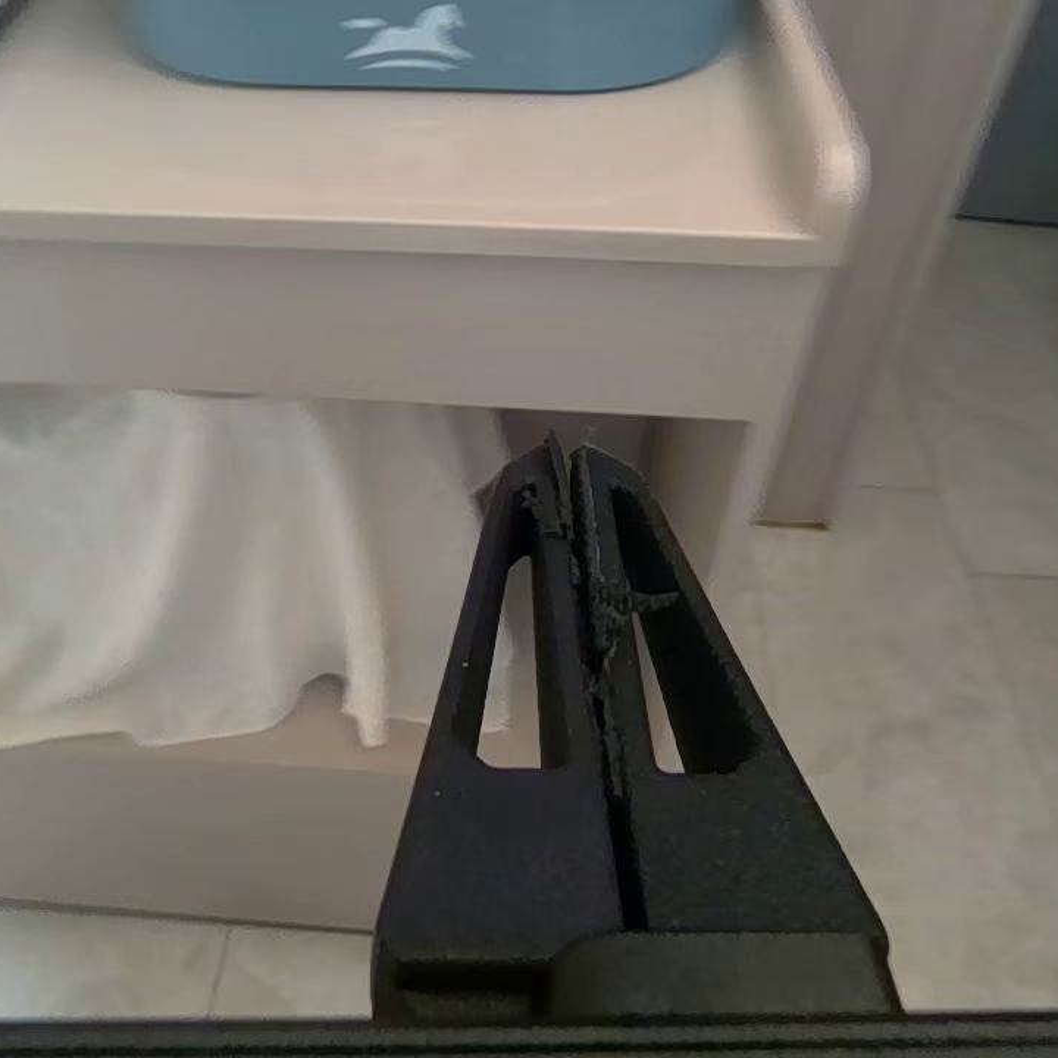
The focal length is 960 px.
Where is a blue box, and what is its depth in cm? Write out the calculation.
Location: (481, 46)
Edges: (140, 46), (725, 46)
Size in the image = 725 − 140 = 585 px
True size ≈ 29.4 cm
Depth = focal length × true size / size in the image = 960 × 29.4 / 585 = 48.2 cm
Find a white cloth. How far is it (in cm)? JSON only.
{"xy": [109, 556], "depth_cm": 69.7}
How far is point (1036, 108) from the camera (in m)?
1.904
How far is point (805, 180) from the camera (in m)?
0.388
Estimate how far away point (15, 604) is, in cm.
73.6
